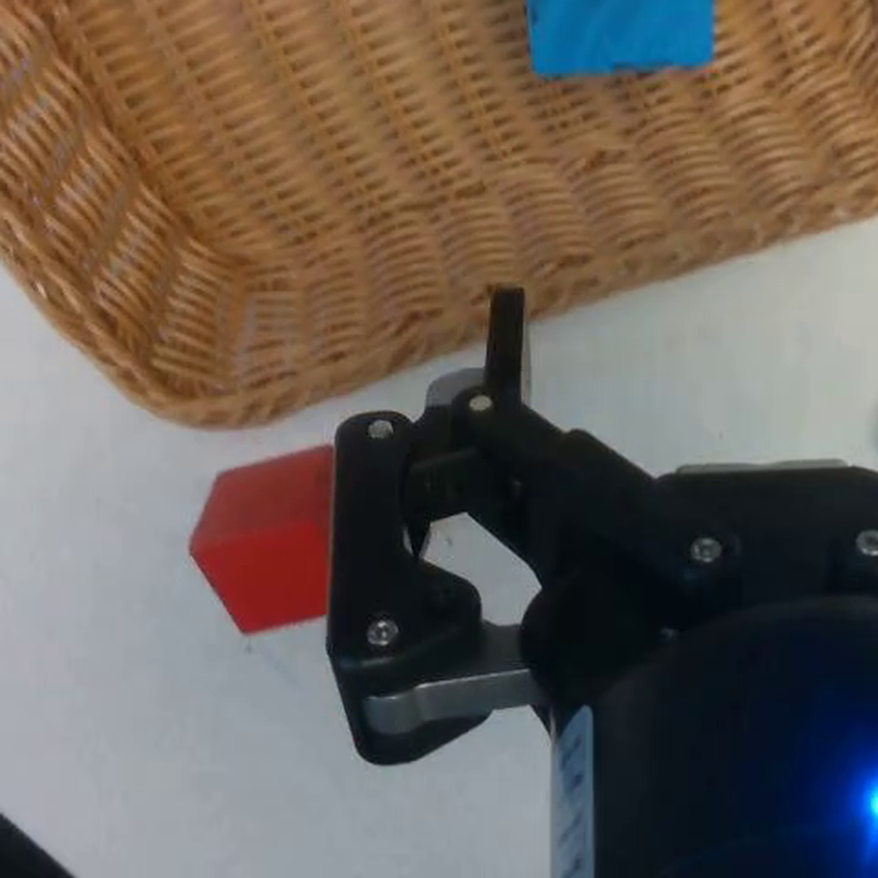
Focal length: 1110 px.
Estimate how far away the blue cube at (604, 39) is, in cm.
29.7
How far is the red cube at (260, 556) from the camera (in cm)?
44.0
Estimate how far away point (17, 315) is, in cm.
41.1
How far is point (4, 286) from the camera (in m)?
0.40
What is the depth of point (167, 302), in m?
0.37
